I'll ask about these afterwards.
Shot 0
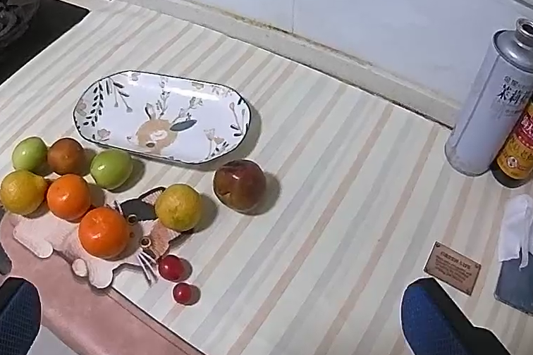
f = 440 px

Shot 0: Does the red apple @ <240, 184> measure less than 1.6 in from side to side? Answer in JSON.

{"answer": false}

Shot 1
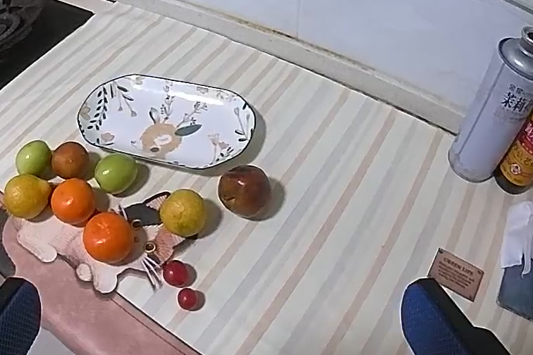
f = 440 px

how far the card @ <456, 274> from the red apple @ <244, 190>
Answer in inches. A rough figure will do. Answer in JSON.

{"answer_in": 12}

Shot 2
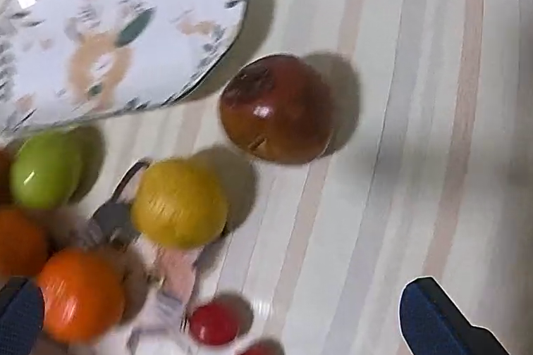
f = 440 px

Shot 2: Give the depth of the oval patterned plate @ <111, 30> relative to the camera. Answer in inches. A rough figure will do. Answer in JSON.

{"answer_in": 14}

